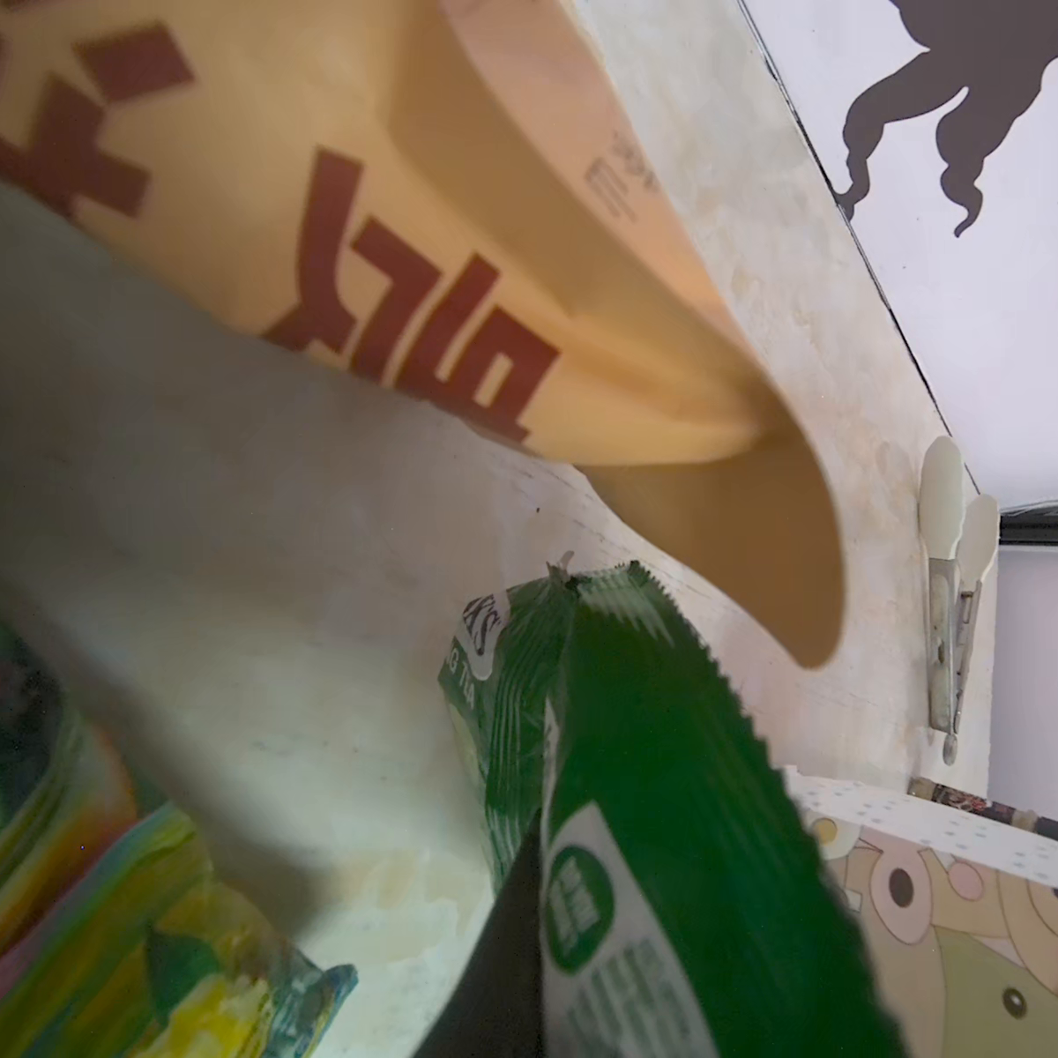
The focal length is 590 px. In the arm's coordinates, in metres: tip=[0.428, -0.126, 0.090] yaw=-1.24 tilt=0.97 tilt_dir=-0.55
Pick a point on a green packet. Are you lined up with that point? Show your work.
Green packet: pixel (703, 949)
Where the gripper would land if lowered straight down: (380, 750)
Error right in the picture ≈ -0.029 m (measured parallel to the ground, though from here the point appears right of the landing spot)
Error up in the picture ≈ 0.012 m (measured parallel to the ground, though from here the point appears below the landing spot)
Picture right, in the arm's axes = (cos(yaw), sin(yaw)) = (cos(-1.24), sin(-1.24)) = (0.325, -0.946)
Picture up, in the arm's axes = (-sin(yaw), cos(yaw)) = (0.946, 0.325)
Move = error right × picture right + error up × picture up = -0.029 × (0.325, -0.946) + 0.012 × (0.946, 0.325) = (0.002, 0.031) m
Goal = tip + move = (0.428, -0.126) + (0.002, 0.031) = (0.430, -0.095) m
Distance to move = √(0.002² + 0.031²) = 0.031 m
Lined up (within 0.02 m)? 0.031 ≥ 0.02, so no
